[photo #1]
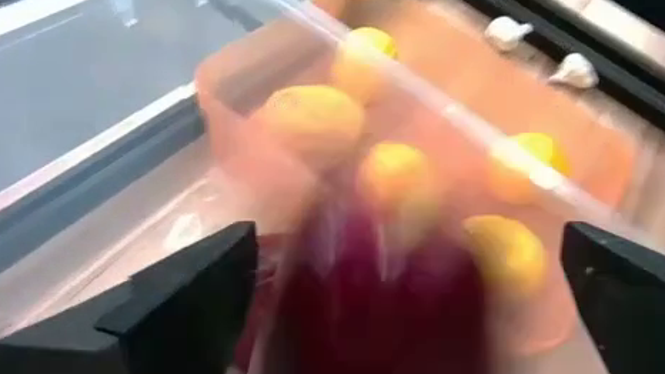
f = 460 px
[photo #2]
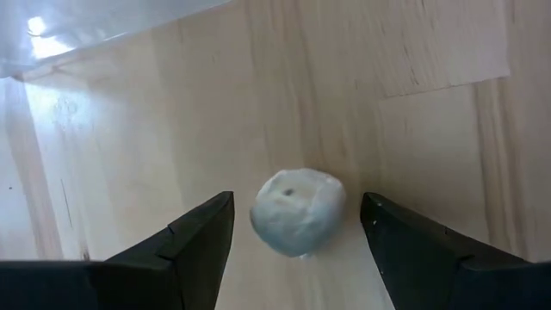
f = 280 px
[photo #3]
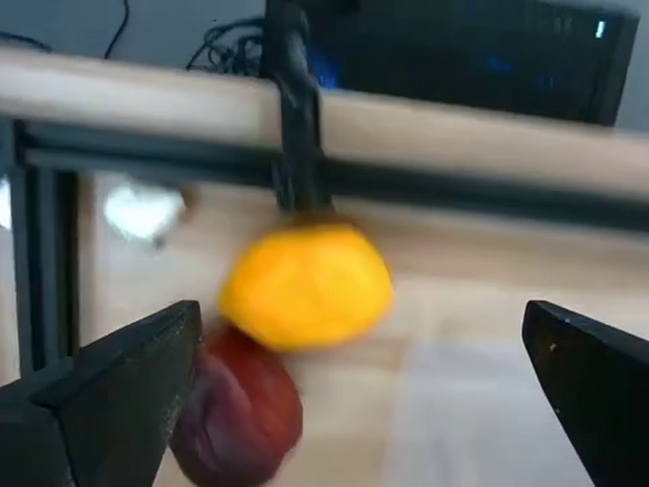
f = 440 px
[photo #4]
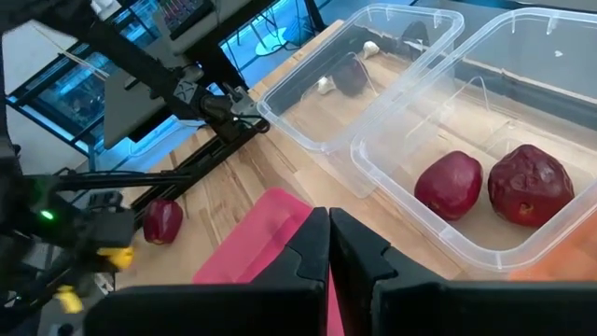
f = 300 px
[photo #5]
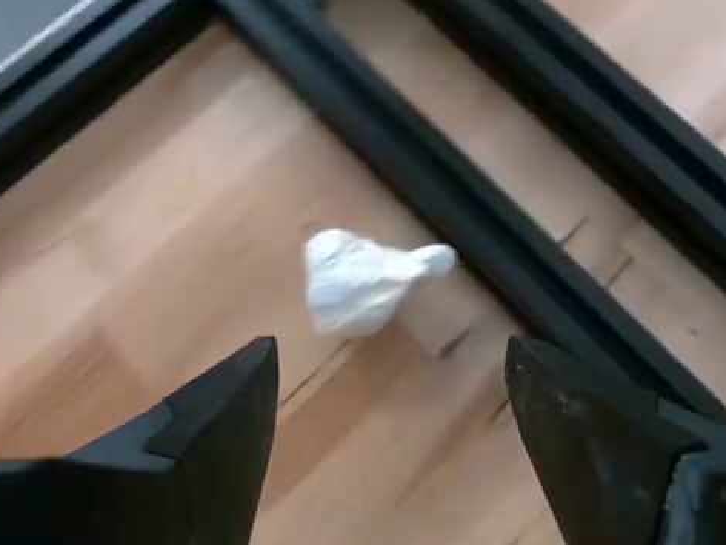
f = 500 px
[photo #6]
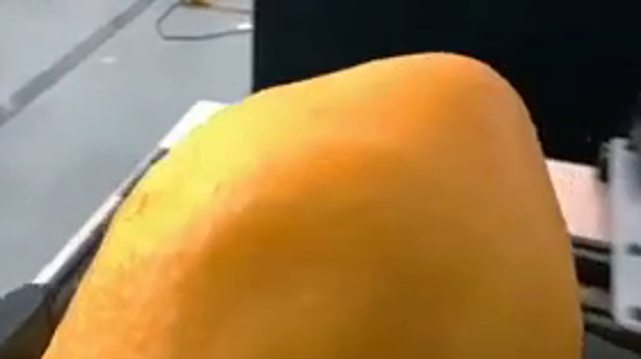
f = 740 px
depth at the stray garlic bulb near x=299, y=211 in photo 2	0.10 m
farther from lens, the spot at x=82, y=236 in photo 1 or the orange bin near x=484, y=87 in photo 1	the orange bin near x=484, y=87 in photo 1
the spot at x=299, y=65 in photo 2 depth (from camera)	0.11 m
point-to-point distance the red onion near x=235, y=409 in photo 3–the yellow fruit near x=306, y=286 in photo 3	0.06 m
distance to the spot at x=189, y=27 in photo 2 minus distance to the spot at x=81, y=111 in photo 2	-0.02 m
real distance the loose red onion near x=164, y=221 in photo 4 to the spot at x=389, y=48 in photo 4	0.56 m
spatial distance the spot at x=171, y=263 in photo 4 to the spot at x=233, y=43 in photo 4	3.27 m
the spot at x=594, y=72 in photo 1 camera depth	0.44 m
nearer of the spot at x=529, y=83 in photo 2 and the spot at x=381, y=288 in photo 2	the spot at x=529, y=83 in photo 2
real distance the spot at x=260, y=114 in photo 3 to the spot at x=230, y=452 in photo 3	0.15 m
